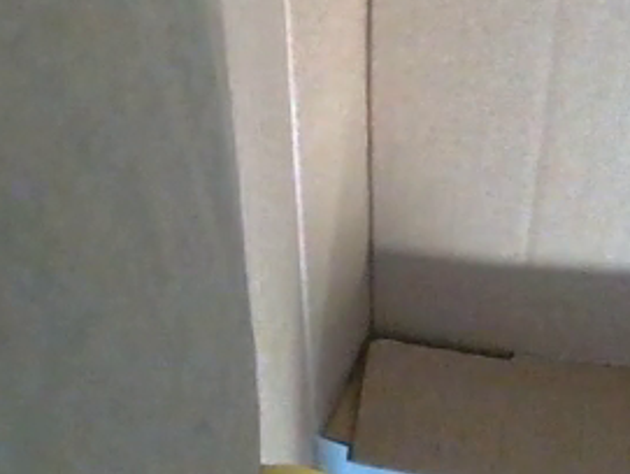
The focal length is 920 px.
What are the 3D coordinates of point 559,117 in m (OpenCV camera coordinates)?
(0.072, -0.036, 0.275)

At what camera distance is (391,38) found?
26.8cm

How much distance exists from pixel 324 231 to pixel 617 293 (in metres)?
0.112

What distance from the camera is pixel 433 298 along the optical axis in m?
0.323

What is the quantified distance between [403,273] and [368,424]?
53mm

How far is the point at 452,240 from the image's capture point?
308 millimetres

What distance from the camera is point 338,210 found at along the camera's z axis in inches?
10.34

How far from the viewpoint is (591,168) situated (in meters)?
0.282

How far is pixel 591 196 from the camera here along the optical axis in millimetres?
288

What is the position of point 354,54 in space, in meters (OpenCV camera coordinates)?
(0.011, -0.052, 0.256)

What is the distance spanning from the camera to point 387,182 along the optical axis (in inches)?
11.79

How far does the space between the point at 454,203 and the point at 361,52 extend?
0.063 metres

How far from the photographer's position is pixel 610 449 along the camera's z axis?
29.5cm

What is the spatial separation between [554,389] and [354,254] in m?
0.083

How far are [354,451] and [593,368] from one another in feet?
0.293

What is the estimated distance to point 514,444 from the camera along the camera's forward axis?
0.297m

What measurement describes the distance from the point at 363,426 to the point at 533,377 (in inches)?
2.44

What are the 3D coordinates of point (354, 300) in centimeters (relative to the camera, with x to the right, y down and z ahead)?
(1.2, 2.0, 30.3)
